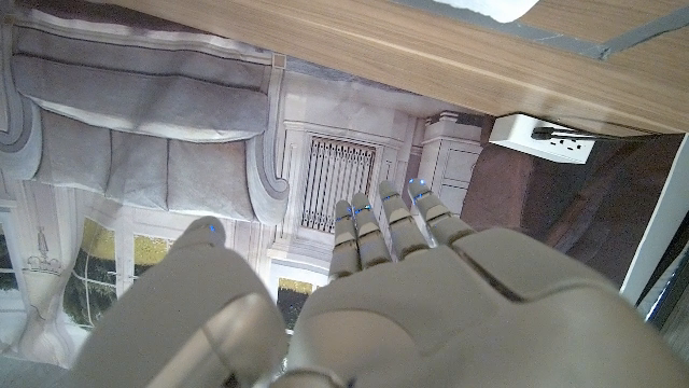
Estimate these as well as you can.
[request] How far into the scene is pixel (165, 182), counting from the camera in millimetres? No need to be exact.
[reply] About 515 millimetres.
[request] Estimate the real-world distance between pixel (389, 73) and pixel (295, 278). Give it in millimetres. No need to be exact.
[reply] About 428 millimetres.
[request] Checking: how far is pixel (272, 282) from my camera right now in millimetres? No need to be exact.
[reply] About 554 millimetres.
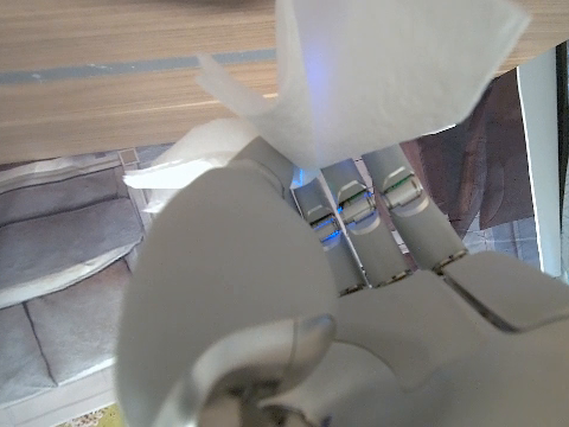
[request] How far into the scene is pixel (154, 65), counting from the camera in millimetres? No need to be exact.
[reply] About 232 millimetres.
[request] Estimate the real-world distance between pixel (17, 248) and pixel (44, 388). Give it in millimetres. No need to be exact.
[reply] About 221 millimetres.
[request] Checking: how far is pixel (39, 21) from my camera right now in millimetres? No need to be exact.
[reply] About 171 millimetres.
